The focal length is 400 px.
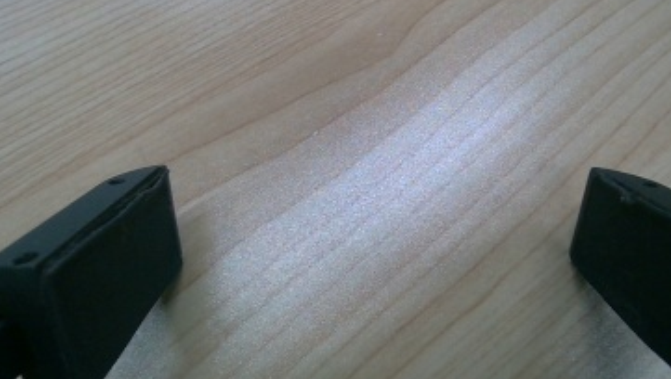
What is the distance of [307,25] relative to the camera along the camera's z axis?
0.408 ft

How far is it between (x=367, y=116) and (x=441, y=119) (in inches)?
0.81

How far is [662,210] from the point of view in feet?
0.209

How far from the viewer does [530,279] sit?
0.094m

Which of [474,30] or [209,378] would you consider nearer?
[209,378]

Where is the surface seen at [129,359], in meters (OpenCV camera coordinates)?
(-0.045, 0.037, 0.089)

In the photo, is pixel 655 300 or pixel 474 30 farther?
pixel 474 30

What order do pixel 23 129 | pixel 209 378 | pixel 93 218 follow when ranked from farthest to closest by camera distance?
pixel 23 129
pixel 209 378
pixel 93 218

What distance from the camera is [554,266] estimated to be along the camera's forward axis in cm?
9.5

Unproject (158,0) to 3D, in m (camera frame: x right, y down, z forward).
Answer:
(-0.056, -0.060, 0.129)

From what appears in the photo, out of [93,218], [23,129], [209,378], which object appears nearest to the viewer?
[93,218]

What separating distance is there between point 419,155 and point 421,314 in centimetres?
4.1

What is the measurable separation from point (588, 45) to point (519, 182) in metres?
0.055

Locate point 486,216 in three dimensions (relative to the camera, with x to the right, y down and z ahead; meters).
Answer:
(0.038, 0.007, 0.100)

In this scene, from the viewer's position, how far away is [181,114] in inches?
4.44

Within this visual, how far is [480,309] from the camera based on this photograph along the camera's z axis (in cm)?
9.1

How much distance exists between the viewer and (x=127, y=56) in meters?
0.121

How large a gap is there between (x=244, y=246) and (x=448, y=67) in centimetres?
7.7

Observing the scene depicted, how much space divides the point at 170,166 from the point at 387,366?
73mm

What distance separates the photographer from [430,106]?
0.369 ft

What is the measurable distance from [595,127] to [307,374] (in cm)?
10.0

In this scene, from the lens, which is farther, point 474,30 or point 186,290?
point 474,30

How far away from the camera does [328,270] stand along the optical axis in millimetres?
96
